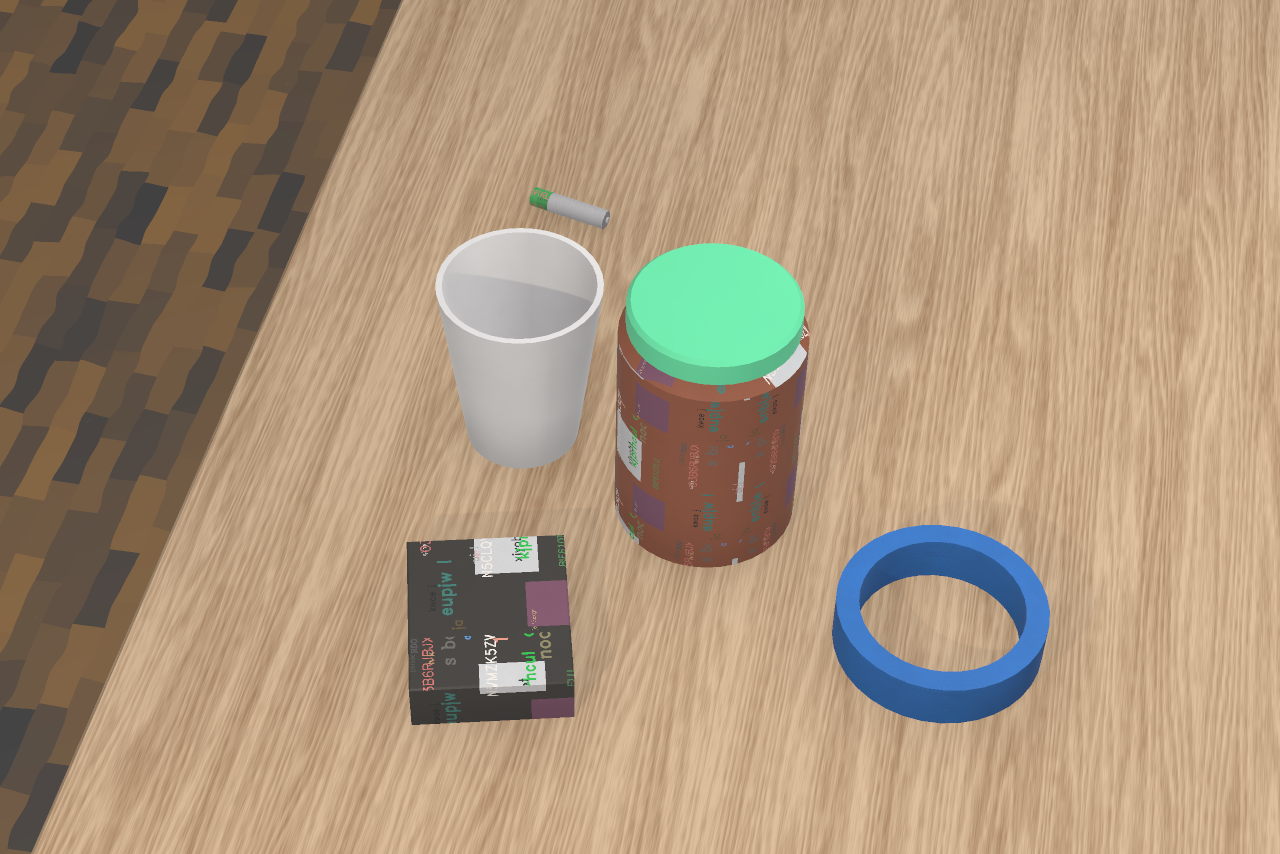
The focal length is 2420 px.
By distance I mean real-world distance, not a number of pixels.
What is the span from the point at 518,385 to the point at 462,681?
150 mm

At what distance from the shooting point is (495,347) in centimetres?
111.1

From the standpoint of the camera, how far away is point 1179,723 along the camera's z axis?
108.6 cm

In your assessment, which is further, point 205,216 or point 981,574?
point 205,216

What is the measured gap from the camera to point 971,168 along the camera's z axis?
53.03 inches

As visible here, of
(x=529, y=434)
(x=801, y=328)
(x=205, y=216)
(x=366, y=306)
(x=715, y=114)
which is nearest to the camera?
(x=801, y=328)

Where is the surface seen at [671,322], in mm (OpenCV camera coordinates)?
(14, -46, 1060)

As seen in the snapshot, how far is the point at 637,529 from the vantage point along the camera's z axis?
44.81 inches

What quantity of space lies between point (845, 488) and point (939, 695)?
14.5cm

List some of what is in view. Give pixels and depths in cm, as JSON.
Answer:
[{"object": "jar", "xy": [709, 404], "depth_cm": 105.6}]

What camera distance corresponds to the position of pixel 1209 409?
4.009 feet

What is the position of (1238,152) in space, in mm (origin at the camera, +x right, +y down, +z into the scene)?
(336, -154, 1361)

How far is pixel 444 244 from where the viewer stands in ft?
4.250

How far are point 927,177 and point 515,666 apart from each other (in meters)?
0.424

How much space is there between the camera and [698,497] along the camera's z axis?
1.101 metres

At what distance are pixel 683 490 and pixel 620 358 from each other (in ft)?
0.224

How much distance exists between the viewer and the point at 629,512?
113.7 centimetres

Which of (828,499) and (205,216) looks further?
(205,216)
